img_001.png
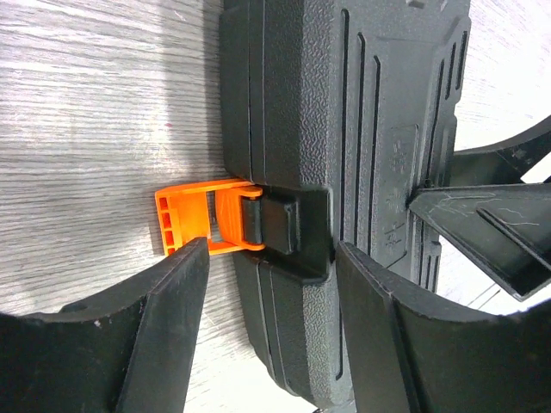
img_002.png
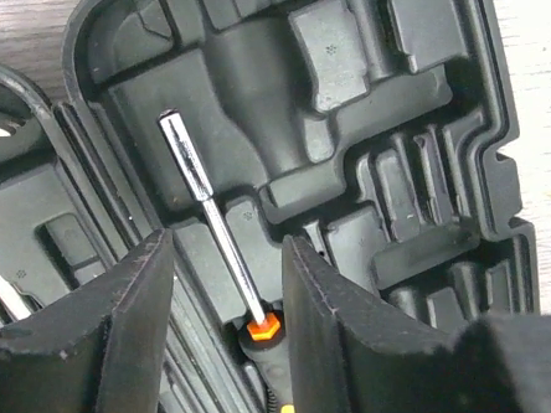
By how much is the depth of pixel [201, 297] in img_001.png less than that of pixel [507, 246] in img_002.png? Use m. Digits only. 0.088
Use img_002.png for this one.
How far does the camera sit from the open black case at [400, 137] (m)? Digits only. 0.197
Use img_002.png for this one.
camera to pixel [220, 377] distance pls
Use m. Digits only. 0.212
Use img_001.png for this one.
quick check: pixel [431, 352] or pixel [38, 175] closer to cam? pixel [431, 352]
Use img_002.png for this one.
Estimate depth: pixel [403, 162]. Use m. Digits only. 0.199
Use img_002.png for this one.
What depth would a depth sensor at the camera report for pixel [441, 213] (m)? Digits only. 0.207
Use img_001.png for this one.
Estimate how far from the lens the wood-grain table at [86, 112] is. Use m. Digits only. 0.133
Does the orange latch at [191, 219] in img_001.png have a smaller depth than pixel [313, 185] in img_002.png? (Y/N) Y
